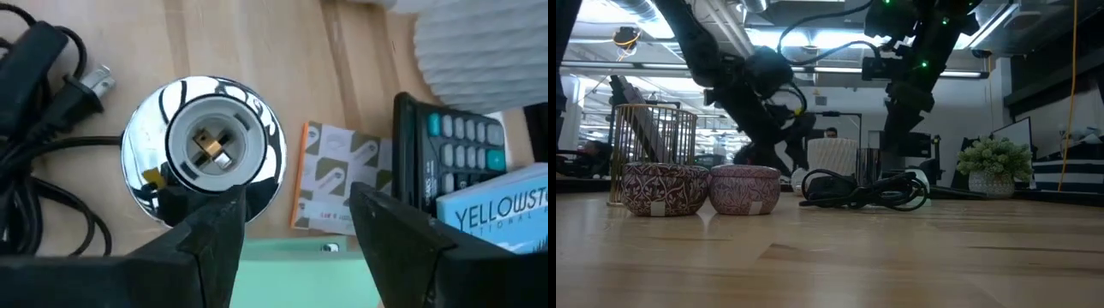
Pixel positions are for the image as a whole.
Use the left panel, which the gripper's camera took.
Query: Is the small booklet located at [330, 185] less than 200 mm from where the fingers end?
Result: yep
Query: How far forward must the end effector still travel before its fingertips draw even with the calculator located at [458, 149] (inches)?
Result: 3.9 in
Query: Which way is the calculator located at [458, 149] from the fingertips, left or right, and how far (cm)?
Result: right: 12.7 cm
